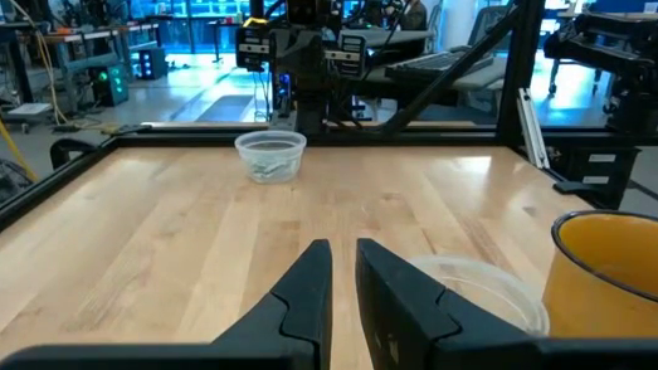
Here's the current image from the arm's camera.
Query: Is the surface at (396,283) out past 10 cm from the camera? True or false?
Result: False
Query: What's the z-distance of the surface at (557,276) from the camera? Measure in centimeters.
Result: 27.2
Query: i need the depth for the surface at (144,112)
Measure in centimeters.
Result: 387.4
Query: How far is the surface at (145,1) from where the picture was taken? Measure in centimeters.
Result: 451.1
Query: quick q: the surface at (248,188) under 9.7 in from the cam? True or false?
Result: False
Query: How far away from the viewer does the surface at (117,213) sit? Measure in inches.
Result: 19.4
